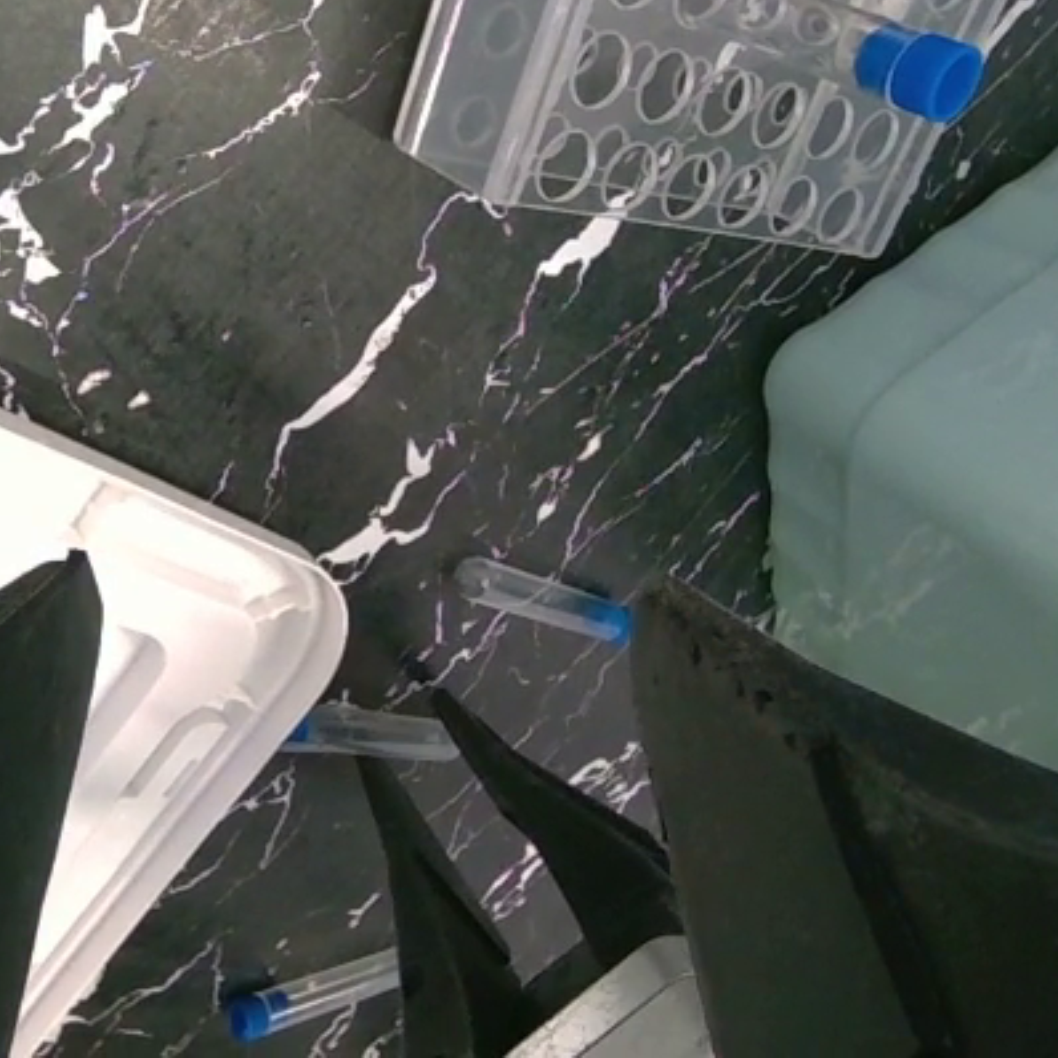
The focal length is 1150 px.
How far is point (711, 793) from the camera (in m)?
0.110
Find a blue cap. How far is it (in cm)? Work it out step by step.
Position in the image: (921, 67)
Edges: (857, 51), (976, 90)
Apparent size = √((976 − 857)² + (90 − 51)²) = 125 px
Physical size ≈ 2.0 cm
Distance from the camera = focal length × physical size / apparent size = 1150 × 2.0 / 125 = 18.4 cm
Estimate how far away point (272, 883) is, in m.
0.357
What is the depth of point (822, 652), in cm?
40.8
